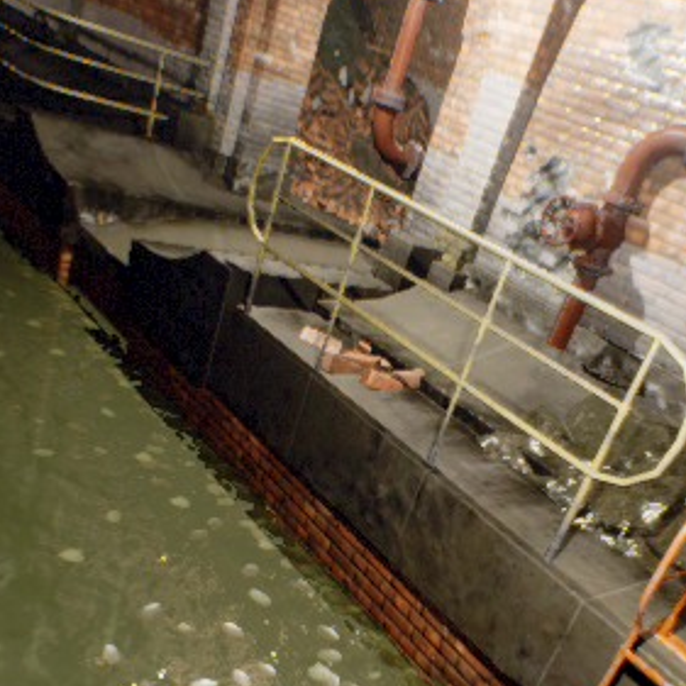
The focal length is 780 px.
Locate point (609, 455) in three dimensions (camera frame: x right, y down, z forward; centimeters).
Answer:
(185, 79, 520)

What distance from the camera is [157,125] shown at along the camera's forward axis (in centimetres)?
1151

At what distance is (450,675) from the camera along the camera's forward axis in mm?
4409

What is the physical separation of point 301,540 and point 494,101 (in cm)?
413

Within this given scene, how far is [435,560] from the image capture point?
447 cm

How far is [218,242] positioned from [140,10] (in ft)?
18.1

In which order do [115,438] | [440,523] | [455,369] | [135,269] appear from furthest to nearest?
1. [115,438]
2. [135,269]
3. [455,369]
4. [440,523]

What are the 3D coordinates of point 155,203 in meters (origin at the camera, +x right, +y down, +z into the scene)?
(-2.06, -1.46, 9.39)

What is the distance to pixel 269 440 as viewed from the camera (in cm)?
585

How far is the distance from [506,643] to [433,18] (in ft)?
43.9

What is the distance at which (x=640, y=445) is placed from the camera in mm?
5297

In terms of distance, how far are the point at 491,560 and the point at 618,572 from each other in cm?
71

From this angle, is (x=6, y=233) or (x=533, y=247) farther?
(x=6, y=233)

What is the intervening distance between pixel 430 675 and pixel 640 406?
2613mm

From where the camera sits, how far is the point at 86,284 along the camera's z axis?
29.9 feet

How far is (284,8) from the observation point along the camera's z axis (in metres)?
10.2

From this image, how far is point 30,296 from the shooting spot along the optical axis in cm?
990

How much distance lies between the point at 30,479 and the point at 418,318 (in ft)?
19.0

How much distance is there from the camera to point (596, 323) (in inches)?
250

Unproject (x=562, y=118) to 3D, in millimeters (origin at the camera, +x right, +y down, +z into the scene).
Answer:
(1859, -1810, 6786)

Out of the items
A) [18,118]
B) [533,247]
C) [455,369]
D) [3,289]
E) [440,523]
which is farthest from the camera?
[3,289]

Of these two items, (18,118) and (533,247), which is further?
(18,118)

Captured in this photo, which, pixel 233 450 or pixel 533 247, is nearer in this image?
pixel 233 450
